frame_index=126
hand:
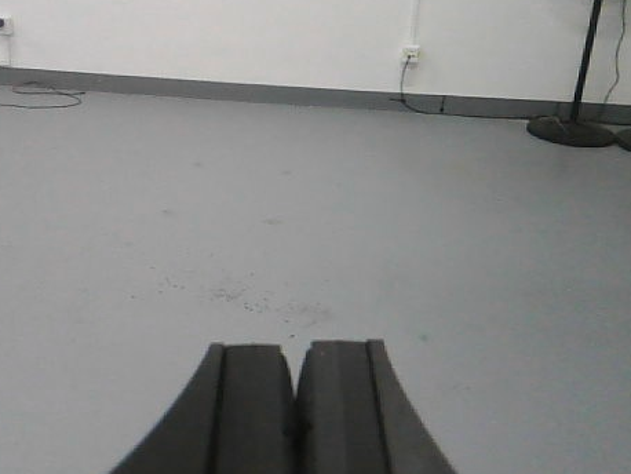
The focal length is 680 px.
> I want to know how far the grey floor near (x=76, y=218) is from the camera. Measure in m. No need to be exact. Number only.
2.2
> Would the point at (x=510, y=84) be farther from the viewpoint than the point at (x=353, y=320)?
Yes.
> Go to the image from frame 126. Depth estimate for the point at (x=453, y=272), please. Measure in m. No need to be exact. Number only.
2.0
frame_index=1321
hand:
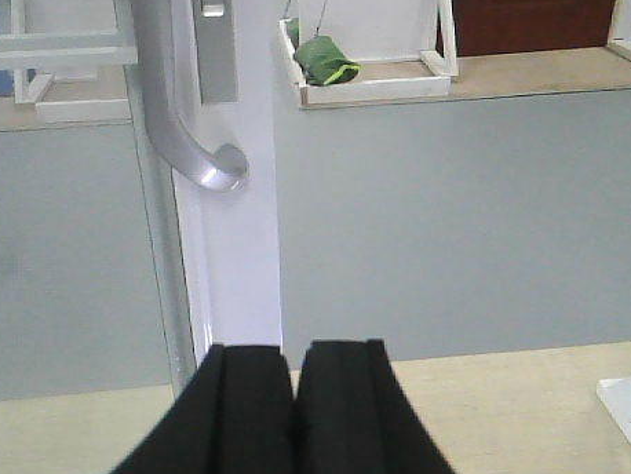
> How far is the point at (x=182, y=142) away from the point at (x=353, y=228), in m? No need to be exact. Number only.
1.5
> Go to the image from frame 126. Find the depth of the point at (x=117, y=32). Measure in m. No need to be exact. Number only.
3.4
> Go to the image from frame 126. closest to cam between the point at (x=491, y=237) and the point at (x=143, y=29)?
point at (x=491, y=237)
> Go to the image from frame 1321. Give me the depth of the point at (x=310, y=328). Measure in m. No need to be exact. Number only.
1.6
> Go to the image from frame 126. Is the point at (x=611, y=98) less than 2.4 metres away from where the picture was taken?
No.
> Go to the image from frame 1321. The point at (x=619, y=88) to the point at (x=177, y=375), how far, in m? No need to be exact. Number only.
2.7
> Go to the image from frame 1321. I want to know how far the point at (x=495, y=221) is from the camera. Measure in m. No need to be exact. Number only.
2.0
